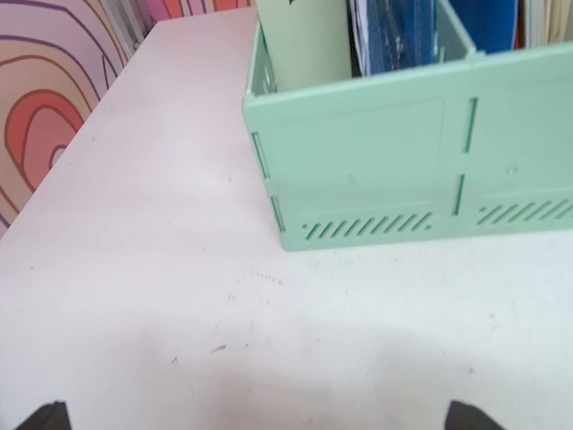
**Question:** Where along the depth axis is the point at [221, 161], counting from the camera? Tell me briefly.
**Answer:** Close to 11 in.

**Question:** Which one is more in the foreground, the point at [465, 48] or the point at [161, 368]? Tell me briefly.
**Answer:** the point at [465, 48]

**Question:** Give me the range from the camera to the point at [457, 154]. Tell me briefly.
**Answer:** 6 in, roughly.

